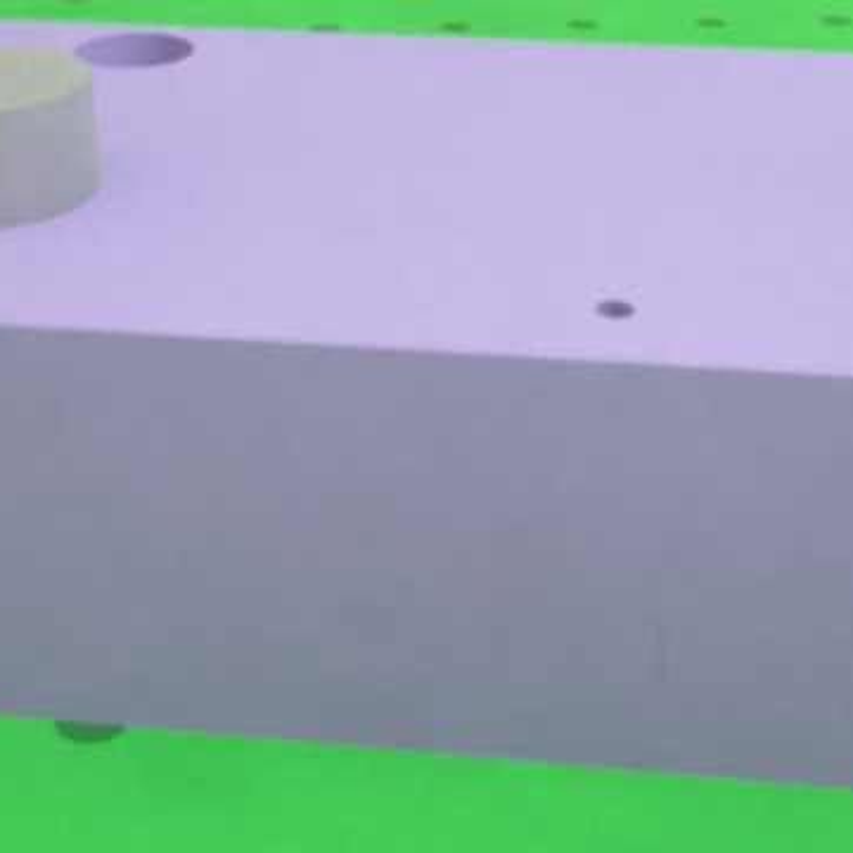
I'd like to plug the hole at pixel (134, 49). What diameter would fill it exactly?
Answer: 2cm
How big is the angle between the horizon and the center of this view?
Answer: 30°
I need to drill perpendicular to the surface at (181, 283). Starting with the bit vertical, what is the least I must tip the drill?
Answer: 0°
